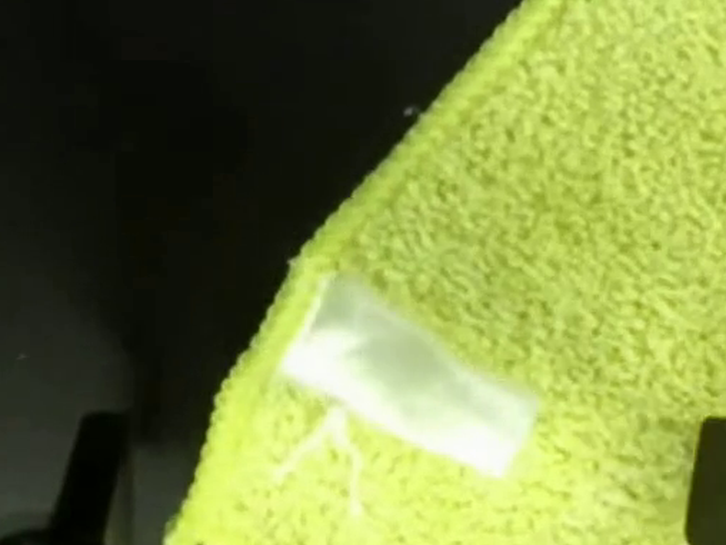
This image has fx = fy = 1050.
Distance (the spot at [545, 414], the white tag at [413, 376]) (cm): 2.1
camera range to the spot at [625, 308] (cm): 16.6
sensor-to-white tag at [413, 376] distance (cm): 16.5
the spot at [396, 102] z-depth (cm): 16.1
